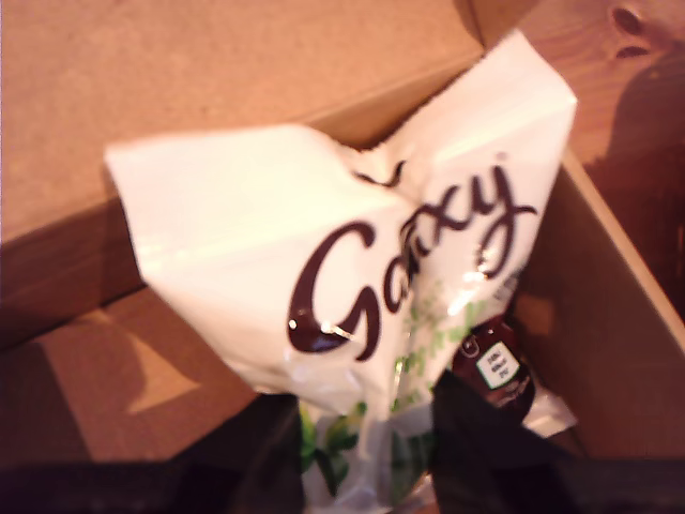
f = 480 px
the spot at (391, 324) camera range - 9.5 cm
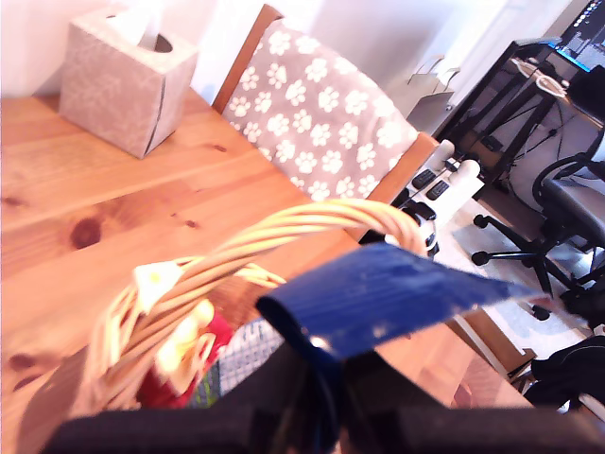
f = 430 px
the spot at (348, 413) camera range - 9.3 cm
